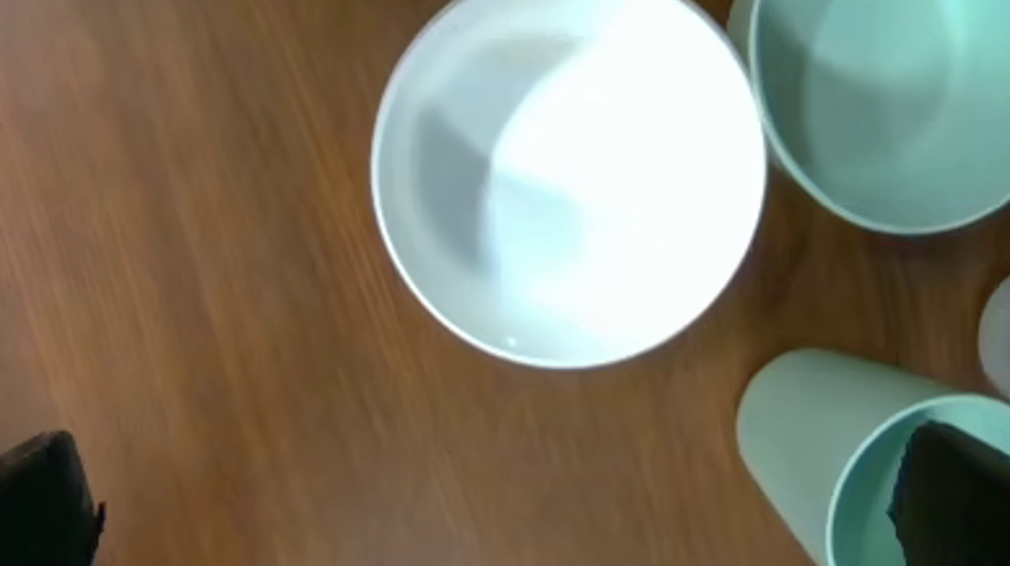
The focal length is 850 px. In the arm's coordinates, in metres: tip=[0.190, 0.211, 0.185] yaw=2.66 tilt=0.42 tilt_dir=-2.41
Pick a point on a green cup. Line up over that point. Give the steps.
Green cup: pixel (832, 408)
Going straight down, the gripper lands at: (417, 252)
Error right in the image ≈ 0.124 m
Error up in the image ≈ -0.045 m
Image right, in the arm's axes = (cos(yaw), sin(yaw)) = (cos(2.66), sin(2.66)) = (-0.886, 0.463)
Image up, in the arm's axes = (-sin(yaw), cos(yaw)) = (-0.463, -0.886)
Move = error right * image right + error up * image up = 0.124 * (-0.886, 0.463) + (-0.045) * (-0.463, -0.886) = (-0.089, 0.097) m
Target = tip + move = (0.190, 0.211) + (-0.089, 0.097) = (0.101, 0.308) m
Distance to move = sqrt((-0.089)^2 + 0.097^2) = 0.132 m
Already lined up (within 0.02 m)? 0.132 >= 0.02, so no
